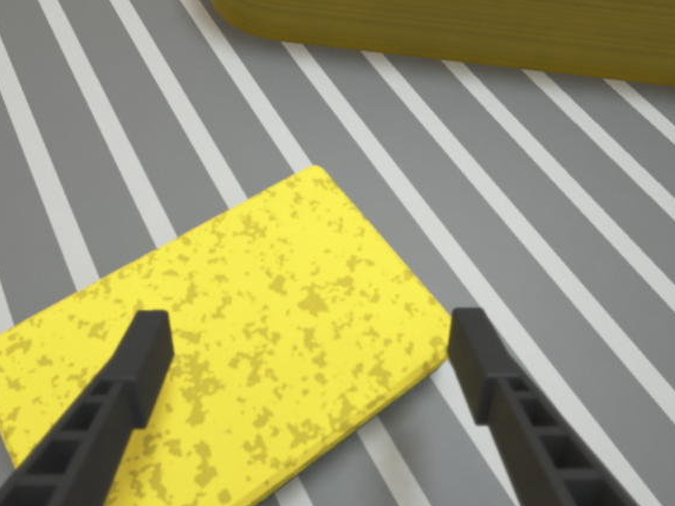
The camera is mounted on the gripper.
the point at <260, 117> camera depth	20.9 cm
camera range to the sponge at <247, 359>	13.4 cm
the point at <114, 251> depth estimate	17.6 cm
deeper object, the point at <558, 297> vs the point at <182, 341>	the point at <558, 297>
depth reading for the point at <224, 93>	21.4 cm
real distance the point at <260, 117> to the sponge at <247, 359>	11.3 cm
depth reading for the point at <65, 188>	18.6 cm
